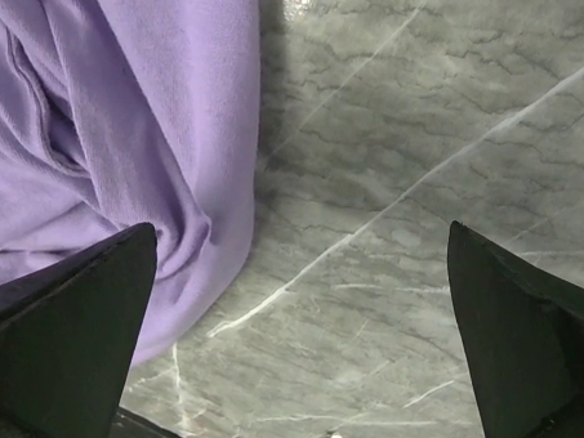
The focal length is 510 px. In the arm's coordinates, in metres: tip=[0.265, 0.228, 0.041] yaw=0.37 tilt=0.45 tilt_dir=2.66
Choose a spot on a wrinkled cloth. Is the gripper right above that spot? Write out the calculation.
Wrinkled cloth: pixel (76, 7)
Going straight down, the gripper lands at: (327, 186)
Gap right in the image: about -0.075 m
Gap up in the image: about 0.057 m
Image right, in the arm's axes = (cos(yaw), sin(yaw)) = (cos(0.37), sin(0.37)) = (0.932, 0.362)
Image up, in the arm's axes = (-sin(yaw), cos(yaw)) = (-0.362, 0.932)
Move = gap right * image right + gap up * image up = -0.075 * (0.932, 0.362) + 0.057 * (-0.362, 0.932) = (-0.091, 0.026) m
Goal = tip + move = (0.265, 0.228) + (-0.091, 0.026) = (0.174, 0.254) m
Distance to move = sqrt((-0.091)^2 + 0.026^2) = 0.095 m
Lined up (within 0.02 m)? 0.095 >= 0.02, so no
